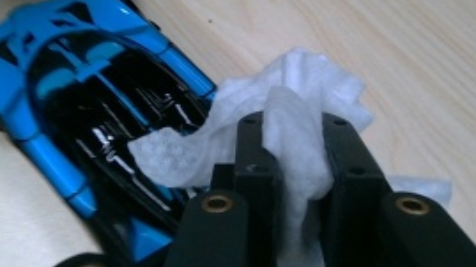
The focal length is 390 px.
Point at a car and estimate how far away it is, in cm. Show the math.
Location: (76, 75)
Endpoints: (40, 171), (179, 50)
Apparent size = √((179 − 40)² + (171 − 50)²) = 184 px
True size ≈ 6.2 cm
Depth = focal length × true size ÷ apparent size = 390 × 6.2 ÷ 184 = 13.1 cm
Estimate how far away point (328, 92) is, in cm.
9.5
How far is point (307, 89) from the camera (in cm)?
9.2
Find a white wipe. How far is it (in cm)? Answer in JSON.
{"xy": [301, 87], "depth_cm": 9.2}
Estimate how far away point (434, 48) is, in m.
0.185
